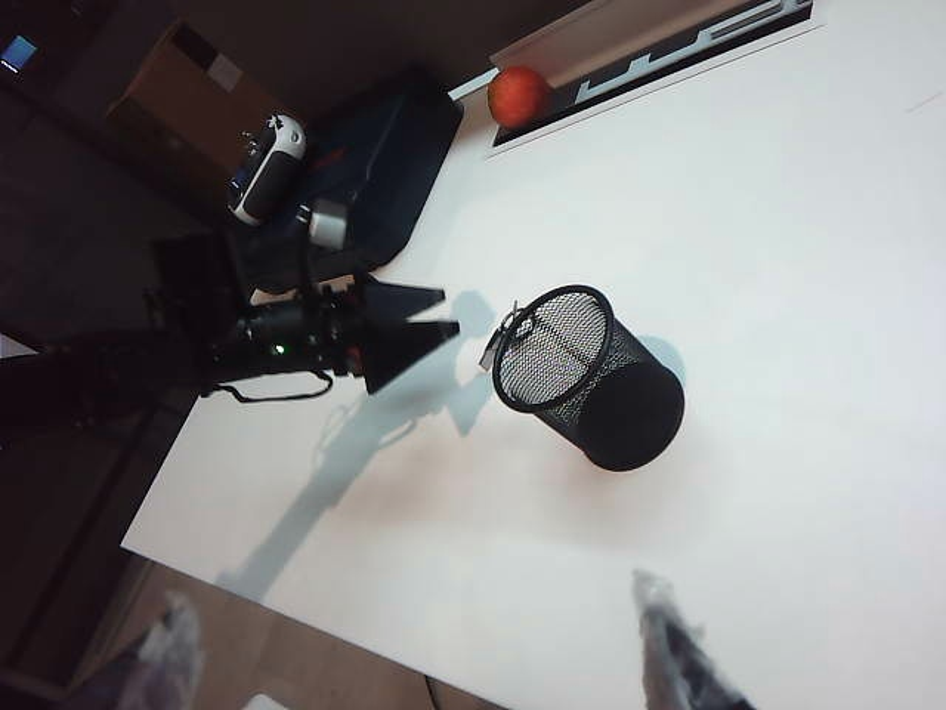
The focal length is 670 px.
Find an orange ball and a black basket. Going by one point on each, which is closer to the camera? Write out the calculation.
Orange ball: at (518, 95), depth ≈ 77.0 cm
Black basket: at (569, 366), depth ≈ 46.0 cm
Compare the depths: 46.0 < 77.0
Closer: black basket
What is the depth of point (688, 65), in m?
0.639
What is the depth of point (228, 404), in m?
0.970
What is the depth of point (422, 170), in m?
0.870
